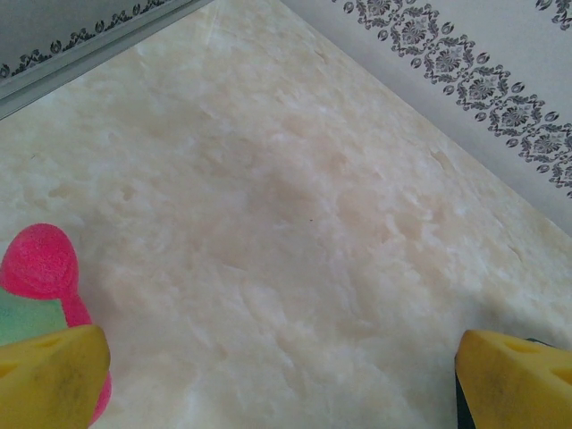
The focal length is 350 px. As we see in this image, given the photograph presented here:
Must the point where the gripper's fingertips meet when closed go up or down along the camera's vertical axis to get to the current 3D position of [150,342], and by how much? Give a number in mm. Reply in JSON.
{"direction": "down", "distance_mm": 54}

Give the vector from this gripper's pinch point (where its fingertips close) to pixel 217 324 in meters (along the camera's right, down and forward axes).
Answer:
(-0.049, 0.048, 0.176)

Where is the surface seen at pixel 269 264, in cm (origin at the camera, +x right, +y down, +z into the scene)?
(-0.9, 4.1, 31.0)

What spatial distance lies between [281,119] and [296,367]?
257mm

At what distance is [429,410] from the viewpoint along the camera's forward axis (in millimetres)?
309

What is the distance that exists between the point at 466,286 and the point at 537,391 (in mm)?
370

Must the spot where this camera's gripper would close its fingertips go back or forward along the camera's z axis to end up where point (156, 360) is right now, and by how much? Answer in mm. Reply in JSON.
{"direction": "forward", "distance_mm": 149}

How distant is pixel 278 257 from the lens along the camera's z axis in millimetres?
316

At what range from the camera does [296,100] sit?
41.8 centimetres

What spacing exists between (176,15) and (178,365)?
1.259 feet

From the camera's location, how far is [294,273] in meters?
0.316

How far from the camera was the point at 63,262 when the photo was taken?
0.619 feet

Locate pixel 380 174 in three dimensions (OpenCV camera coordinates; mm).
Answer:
(119, -51, 419)

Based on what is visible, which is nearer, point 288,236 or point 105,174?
point 105,174

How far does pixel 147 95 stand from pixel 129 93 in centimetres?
1.7

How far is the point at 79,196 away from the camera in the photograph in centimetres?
27.0

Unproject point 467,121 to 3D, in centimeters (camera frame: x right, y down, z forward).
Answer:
(27.2, -13.9, 50.5)

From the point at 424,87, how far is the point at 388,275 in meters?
0.301

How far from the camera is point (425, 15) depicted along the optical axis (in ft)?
1.453

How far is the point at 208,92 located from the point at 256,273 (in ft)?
0.655

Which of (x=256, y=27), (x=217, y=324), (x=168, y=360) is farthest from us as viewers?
(x=256, y=27)

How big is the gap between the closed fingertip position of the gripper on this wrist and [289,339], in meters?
0.204

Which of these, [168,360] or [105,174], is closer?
[168,360]

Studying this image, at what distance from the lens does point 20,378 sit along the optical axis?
65 mm

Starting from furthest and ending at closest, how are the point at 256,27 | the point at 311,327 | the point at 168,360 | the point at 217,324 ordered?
1. the point at 256,27
2. the point at 311,327
3. the point at 217,324
4. the point at 168,360

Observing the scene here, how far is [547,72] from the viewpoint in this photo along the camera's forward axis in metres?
0.424

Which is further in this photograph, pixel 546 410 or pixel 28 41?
pixel 28 41
